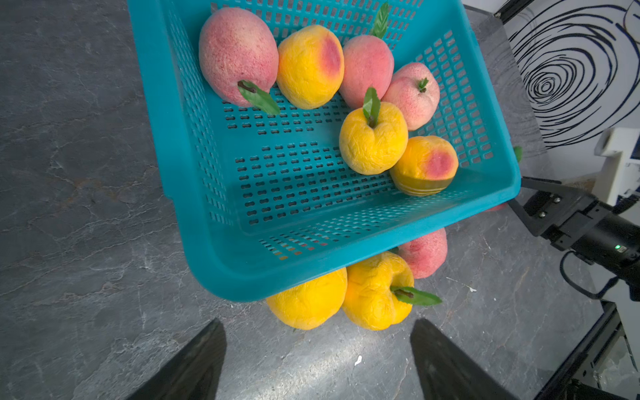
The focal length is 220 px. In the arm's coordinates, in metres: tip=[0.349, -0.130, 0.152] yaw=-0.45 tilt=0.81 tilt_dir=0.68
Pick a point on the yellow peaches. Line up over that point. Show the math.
Yellow peaches: at (308, 304)
Where the gripper would land: (268, 297)
Error right in the image ≈ 0.028 m
Error up in the image ≈ -0.004 m
Image right, in the arm's axes = (cos(yaw), sin(yaw)) = (cos(-0.45), sin(-0.45)) = (0.900, -0.435)
Image up, in the arm's axes = (-sin(yaw), cos(yaw)) = (0.435, 0.900)
Move = error right · image right + error up · image up = 0.028 · (0.900, -0.435) + (-0.004) · (0.435, 0.900) = (0.023, -0.016) m
New position = tip + move = (0.349, -0.130) + (0.023, -0.016) = (0.372, -0.146) m
Distance to move = √(0.023² + (-0.016)²) = 0.028 m
Lined up already (within 0.02 m)? 0.028 ≥ 0.02, so no
